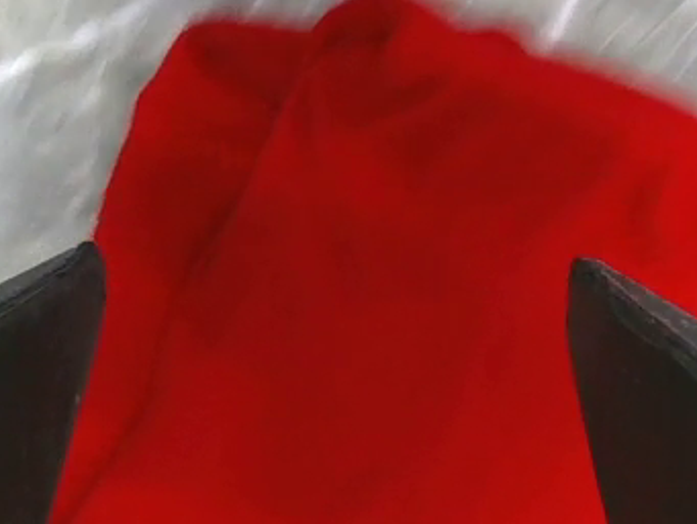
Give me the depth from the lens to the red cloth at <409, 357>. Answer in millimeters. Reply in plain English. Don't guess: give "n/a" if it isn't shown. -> The distance from the camera to the red cloth at <409, 357> comes out to 251 mm.
